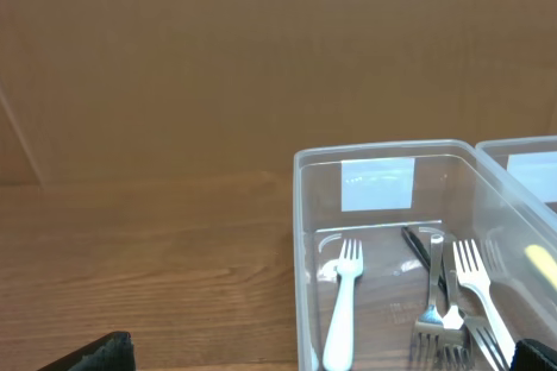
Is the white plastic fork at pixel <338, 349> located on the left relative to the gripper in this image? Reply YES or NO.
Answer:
NO
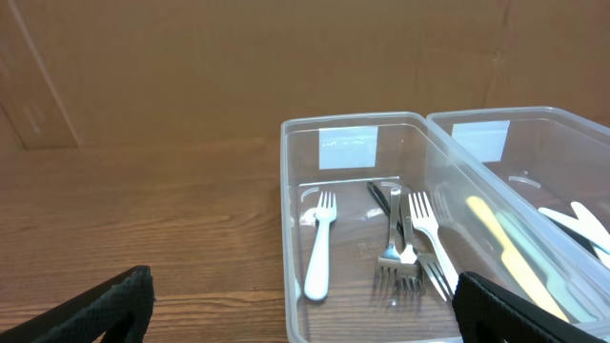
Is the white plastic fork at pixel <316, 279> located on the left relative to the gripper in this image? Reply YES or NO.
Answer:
NO
